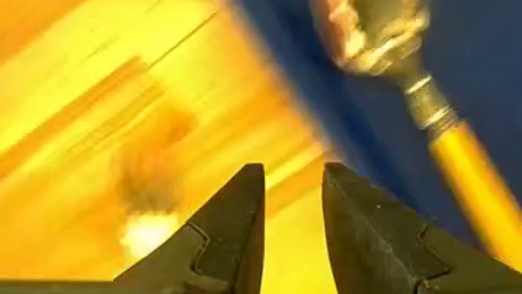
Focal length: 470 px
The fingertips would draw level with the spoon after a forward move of 9.8 cm.
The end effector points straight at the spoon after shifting 3.7 cm right and 2.5 cm up.
